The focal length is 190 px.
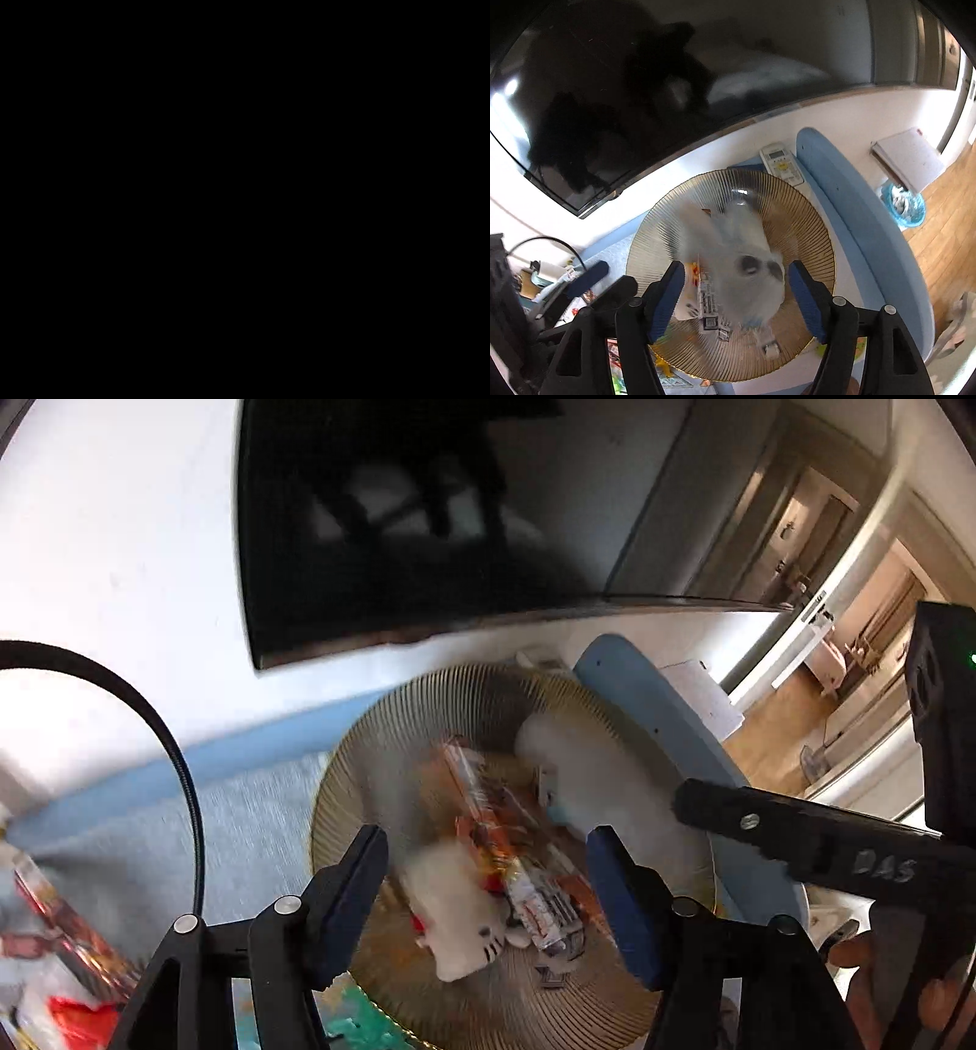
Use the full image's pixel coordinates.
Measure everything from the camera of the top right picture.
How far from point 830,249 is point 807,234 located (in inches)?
1.62

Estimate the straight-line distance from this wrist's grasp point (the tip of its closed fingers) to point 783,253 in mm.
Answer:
128

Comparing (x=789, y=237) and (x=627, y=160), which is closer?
(x=627, y=160)

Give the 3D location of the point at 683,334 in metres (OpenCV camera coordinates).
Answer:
(-0.063, 0.156, 0.196)

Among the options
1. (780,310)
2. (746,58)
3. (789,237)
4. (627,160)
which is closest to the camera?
(746,58)

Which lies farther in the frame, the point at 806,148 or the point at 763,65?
the point at 806,148

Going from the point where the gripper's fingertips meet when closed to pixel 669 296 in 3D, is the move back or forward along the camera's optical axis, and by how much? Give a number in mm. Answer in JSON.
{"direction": "back", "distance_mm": 43}

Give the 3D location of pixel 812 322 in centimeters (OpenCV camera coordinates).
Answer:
(3.6, 5.0, 6.8)

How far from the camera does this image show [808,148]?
285 mm

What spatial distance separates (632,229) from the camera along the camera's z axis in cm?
34.6

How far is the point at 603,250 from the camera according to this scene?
0.329m

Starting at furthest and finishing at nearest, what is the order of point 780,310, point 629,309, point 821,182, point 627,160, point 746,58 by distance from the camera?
point 821,182 > point 780,310 > point 627,160 > point 746,58 > point 629,309

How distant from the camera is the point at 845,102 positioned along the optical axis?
289 mm

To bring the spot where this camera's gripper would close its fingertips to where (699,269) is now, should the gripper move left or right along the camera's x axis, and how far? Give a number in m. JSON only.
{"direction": "left", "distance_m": 0.043}

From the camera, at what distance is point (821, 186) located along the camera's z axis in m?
0.293

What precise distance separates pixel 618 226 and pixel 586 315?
0.382 m

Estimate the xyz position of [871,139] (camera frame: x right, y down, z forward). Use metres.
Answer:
(0.416, -0.218, 0.417)

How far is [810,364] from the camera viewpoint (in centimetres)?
17.4

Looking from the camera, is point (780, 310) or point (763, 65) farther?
point (780, 310)

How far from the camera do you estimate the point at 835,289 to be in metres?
0.216

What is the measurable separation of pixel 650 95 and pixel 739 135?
201 mm

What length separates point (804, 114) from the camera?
29.7 cm

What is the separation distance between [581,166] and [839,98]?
296 millimetres

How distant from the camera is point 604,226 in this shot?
0.361 metres

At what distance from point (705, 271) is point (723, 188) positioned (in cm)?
12.2

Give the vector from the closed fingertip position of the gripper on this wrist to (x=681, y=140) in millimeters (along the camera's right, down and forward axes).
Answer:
(-49, -103, 34)

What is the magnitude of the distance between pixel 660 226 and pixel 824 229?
9.01 inches
